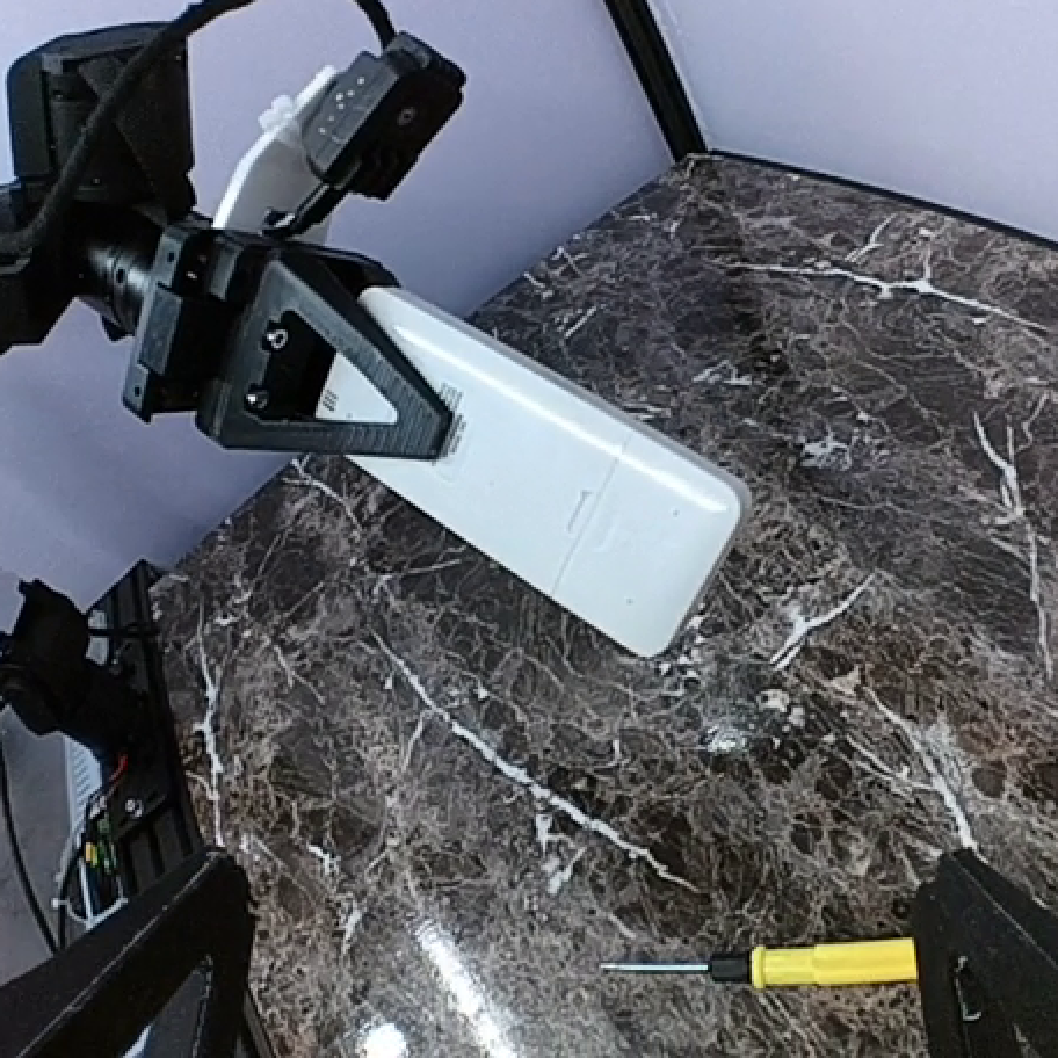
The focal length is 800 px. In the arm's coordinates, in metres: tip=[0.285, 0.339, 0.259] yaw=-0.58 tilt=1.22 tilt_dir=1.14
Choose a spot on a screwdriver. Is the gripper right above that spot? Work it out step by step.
Screwdriver: at (834, 964)
Where the gripper would land: (828, 1024)
Error right in the picture ≈ 0.007 m
Error up in the picture ≈ 0.022 m
Picture right, in the arm's axes = (cos(yaw), sin(yaw)) = (cos(-0.58), sin(-0.58)) = (0.836, -0.548)
Picture up, in the arm's axes = (-sin(yaw), cos(yaw)) = (0.548, 0.836)
Move = error right * picture right + error up * picture up = 0.007 * (0.836, -0.548) + 0.022 * (0.548, 0.836) = (0.018, 0.015) m
New position = tip + move = (0.285, 0.339) + (0.018, 0.015) = (0.303, 0.354) m
Length of the move = sqrt(0.018^2 + 0.015^2) = 0.023 m
Lined up (within 0.02 m)? 0.023 >= 0.02, so no
